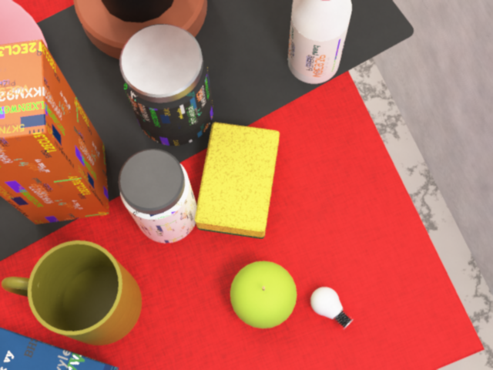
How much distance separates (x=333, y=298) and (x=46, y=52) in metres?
0.329

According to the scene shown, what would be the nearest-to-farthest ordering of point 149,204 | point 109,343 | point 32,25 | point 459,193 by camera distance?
point 149,204 < point 109,343 < point 32,25 < point 459,193

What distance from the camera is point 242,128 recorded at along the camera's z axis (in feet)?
2.187

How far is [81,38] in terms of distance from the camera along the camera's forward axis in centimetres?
73.8

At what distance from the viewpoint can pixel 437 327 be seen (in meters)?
0.637

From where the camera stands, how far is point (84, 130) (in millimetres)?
606

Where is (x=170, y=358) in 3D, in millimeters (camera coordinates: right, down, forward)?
(-71, 162, 632)

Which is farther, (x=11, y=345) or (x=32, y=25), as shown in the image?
(x=32, y=25)

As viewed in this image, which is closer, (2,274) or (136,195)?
(136,195)

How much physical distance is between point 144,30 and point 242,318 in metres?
0.274

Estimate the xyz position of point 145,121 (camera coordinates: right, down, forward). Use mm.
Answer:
(-97, -61, 648)

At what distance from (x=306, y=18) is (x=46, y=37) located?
0.301m

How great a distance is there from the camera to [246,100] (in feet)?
2.336

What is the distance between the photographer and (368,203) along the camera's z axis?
676mm

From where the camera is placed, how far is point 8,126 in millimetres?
475

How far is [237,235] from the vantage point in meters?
0.665

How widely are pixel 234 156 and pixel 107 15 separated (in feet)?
0.679
